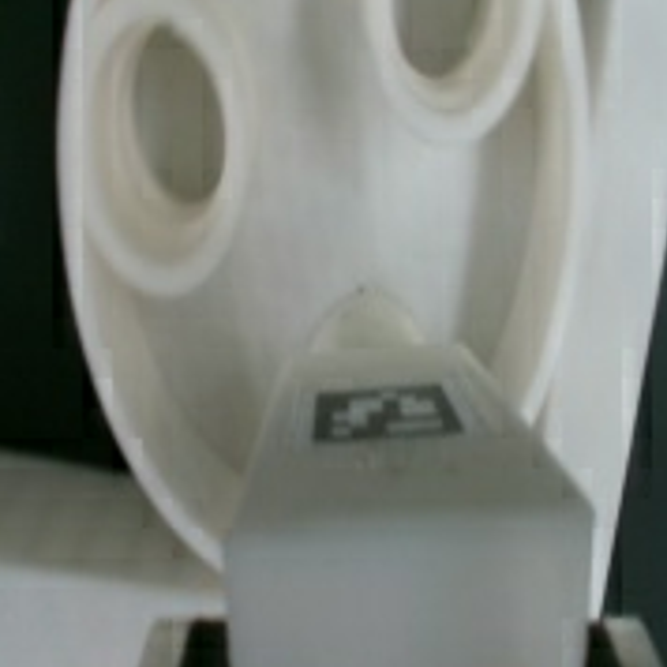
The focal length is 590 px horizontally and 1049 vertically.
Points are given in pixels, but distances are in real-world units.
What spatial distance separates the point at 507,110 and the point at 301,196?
0.156 feet

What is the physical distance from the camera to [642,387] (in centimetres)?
15.9

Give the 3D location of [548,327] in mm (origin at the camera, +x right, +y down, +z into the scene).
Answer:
(45, -1, 122)

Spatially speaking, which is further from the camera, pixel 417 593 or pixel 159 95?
pixel 159 95

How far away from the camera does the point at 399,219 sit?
0.453 feet

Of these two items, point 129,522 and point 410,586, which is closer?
point 410,586

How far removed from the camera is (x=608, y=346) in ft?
0.409

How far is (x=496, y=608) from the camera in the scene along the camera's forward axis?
62 millimetres

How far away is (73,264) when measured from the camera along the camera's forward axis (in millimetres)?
115

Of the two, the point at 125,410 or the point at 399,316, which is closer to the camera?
the point at 125,410

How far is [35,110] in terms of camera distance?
0.139 m

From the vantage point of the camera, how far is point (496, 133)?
133mm

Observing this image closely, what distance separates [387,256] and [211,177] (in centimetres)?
4.2

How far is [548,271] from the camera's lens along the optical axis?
122mm

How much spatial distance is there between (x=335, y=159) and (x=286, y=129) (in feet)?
0.038

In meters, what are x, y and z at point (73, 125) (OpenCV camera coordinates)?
(-0.048, -0.021, 0.111)
